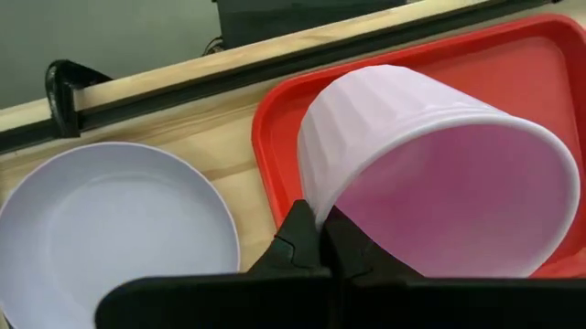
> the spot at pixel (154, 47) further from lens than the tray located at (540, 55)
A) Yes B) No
A
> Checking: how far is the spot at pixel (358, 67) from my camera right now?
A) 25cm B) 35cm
B
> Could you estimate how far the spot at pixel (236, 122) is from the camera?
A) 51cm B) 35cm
B
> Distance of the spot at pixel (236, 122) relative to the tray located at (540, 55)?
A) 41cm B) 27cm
A
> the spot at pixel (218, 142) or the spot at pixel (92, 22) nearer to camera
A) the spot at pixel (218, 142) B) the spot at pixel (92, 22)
A
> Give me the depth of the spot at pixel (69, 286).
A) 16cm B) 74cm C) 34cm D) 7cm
C
